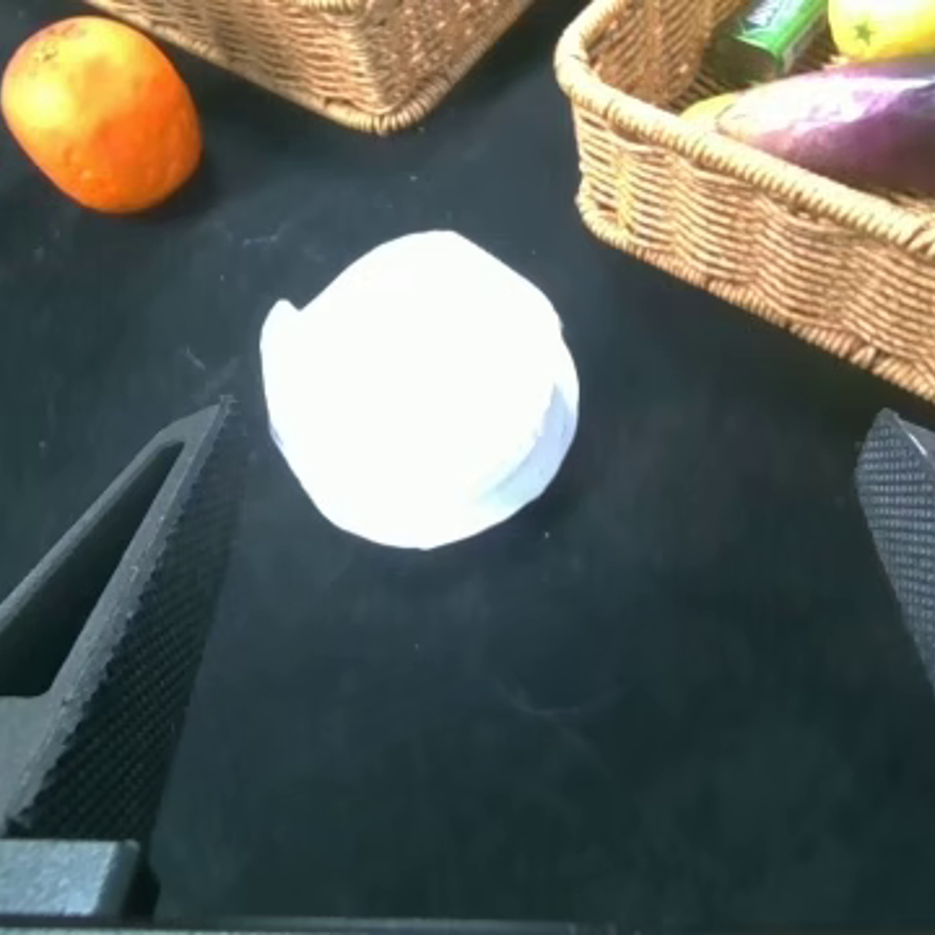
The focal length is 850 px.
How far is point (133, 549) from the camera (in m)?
0.099
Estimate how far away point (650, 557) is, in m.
0.266
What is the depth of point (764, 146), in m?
0.285
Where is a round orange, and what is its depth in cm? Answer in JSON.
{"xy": [94, 94], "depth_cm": 33.1}
